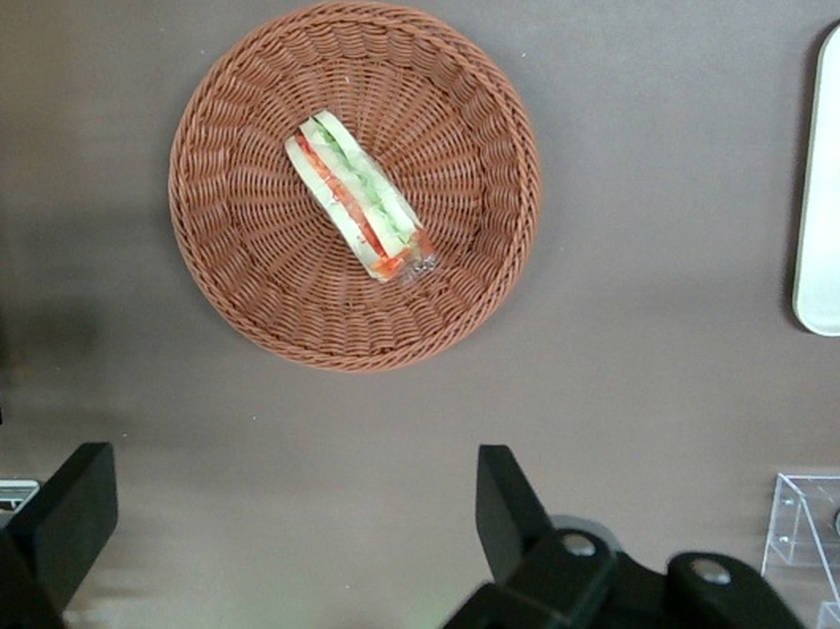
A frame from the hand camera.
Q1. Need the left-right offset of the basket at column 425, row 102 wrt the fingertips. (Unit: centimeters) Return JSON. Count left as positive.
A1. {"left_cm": -7.9}

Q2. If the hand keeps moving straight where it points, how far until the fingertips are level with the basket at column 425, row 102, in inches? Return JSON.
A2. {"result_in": 14.4}

